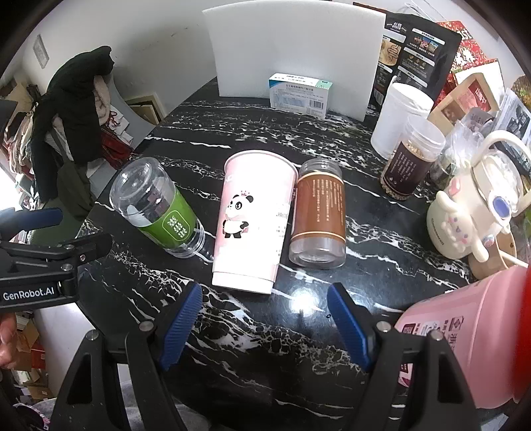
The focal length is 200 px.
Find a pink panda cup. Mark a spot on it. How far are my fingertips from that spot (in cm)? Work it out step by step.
Where the fingertips would meet: pixel (266, 285), depth: about 12.9 cm
Pink panda cup: pixel (259, 183), depth: about 19.5 cm
Ahead = object depth - fingertip depth = 19.5 - 12.9 = 6.6 cm
Right of the fingertips: about -0.6 cm
Down from the fingertips: about -8.1 cm
Total distance = sqrt(ahead^2 + right^2 + down^2) = sqrt(6.6^2 + (-0.6)^2 + (-8.1)^2) = 10.5 cm
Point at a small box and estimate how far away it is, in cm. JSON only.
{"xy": [292, 93], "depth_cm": 33.4}
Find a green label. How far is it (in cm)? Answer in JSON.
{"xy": [174, 228], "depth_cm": 19.1}
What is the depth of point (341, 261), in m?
0.196
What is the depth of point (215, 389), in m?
0.176
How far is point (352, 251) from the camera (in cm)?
23.8
